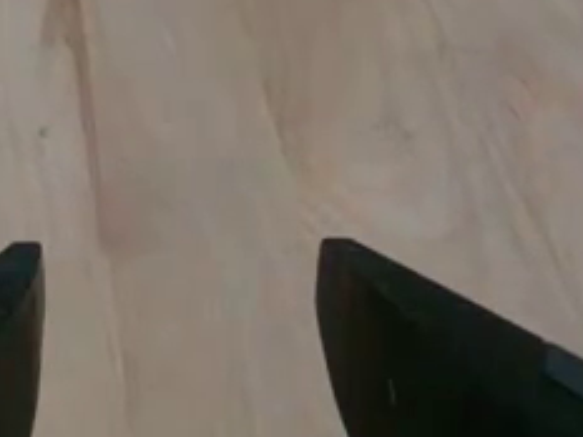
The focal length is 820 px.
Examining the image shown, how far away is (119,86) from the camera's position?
21.9 cm

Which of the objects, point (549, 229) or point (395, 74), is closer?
point (549, 229)

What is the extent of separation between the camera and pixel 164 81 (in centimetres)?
21.7

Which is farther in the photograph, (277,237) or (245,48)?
(245,48)

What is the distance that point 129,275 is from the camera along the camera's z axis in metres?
0.191

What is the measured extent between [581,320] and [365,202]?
4.7 centimetres

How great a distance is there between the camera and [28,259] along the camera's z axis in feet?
0.317

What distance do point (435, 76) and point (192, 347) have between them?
87mm

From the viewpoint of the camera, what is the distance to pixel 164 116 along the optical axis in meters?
0.212

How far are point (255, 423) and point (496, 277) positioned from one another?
0.186 ft

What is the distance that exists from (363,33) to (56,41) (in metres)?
0.088

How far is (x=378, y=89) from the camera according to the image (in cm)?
20.7

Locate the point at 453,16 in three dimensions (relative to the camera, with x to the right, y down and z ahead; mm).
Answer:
(39, -51, 215)

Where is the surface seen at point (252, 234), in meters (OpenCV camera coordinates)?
(-0.010, 0.004, 0.192)

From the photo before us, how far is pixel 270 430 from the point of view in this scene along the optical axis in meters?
0.170

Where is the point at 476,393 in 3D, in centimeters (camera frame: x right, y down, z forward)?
(1.5, 1.4, 7.6)

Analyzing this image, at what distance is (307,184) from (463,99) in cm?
4.1

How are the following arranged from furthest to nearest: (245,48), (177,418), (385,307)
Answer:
1. (245,48)
2. (177,418)
3. (385,307)

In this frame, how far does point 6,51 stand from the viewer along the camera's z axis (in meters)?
0.232

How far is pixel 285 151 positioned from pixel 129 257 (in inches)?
1.78

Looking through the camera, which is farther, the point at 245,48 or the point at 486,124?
the point at 245,48

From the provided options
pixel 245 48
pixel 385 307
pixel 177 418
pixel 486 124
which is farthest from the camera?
pixel 245 48

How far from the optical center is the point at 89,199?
0.662ft
